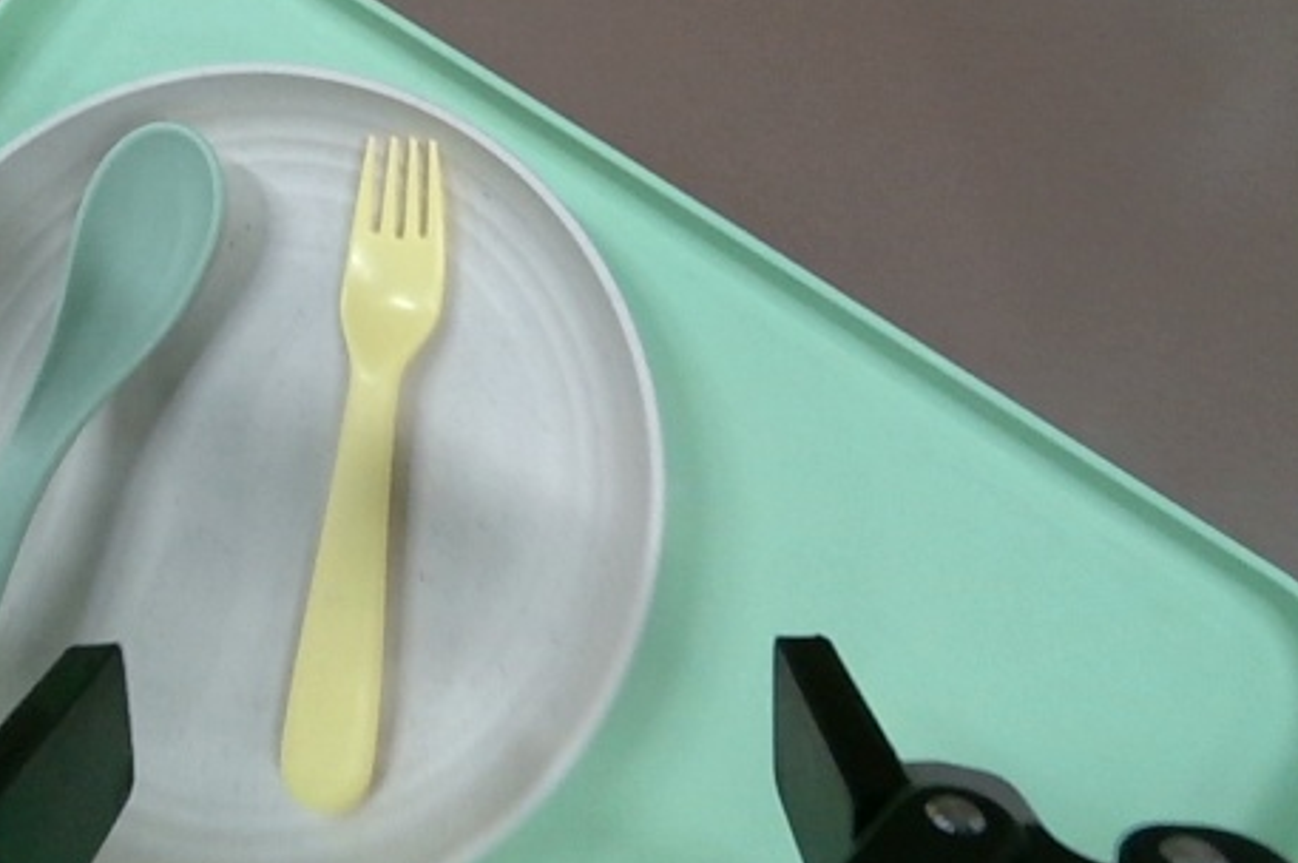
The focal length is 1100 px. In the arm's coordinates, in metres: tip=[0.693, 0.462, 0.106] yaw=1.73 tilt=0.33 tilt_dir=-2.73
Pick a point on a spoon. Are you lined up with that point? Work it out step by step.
Spoon: at (69, 407)
Where the gripper would land: (512, 603)
Offset right in the image ≈ -0.099 m
Offset up in the image ≈ 0.045 m
Image right, in the arm's axes = (cos(yaw), sin(yaw)) = (cos(1.73), sin(1.73)) = (-0.159, 0.987)
Image up, in the arm's axes = (-sin(yaw), cos(yaw)) = (-0.987, -0.159)
Move = offset right * image right + offset up * image up = -0.099 * (-0.159, 0.987) + 0.045 * (-0.987, -0.159) = (-0.029, -0.105) m
Goal = tip + move = (0.693, 0.462) + (-0.029, -0.105) = (0.664, 0.357) m
Length of the move = sqrt((-0.029)^2 + (-0.105)^2) = 0.109 m
Lined up (within 0.02 m)? 0.109 >= 0.02, so no
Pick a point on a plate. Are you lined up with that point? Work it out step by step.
Plate: at (521, 407)
Where the gripper would land: (512, 603)
Offset right in the image ≈ 0.003 m
Offset up in the image ≈ 0.045 m
Image right, in the arm's axes = (cos(yaw), sin(yaw)) = (cos(1.73), sin(1.73)) = (-0.159, 0.987)
Image up, in the arm's axes = (-sin(yaw), cos(yaw)) = (-0.987, -0.159)
Move = offset right * image right + offset up * image up = 0.003 * (-0.159, 0.987) + 0.045 * (-0.987, -0.159) = (-0.045, -0.004) m
Goal = tip + move = (0.693, 0.462) + (-0.045, -0.004) = (0.648, 0.458) m
Length of the move = sqrt((-0.045)^2 + (-0.004)^2) = 0.045 m
Lined up (within 0.02 m)? 0.045 >= 0.02, so no
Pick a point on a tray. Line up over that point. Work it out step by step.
Tray: at (890, 552)
Where the gripper would land: (512, 603)
Offset right in the image ≈ 0.090 m
Offset up in the image ≈ 0.010 m
Image right, in the arm's axes = (cos(yaw), sin(yaw)) = (cos(1.73), sin(1.73)) = (-0.159, 0.987)
Image up, in the arm's axes = (-sin(yaw), cos(yaw)) = (-0.987, -0.159)
Move = offset right * image right + offset up * image up = 0.090 * (-0.159, 0.987) + 0.010 * (-0.987, -0.159) = (-0.024, 0.087) m
Goal = tip + move = (0.693, 0.462) + (-0.024, 0.087) = (0.669, 0.549) m
Length of the move = sqrt((-0.024)^2 + 0.087^2) = 0.090 m
Lined up to begin with (within 0.02 m)? 0.090 >= 0.02, so no
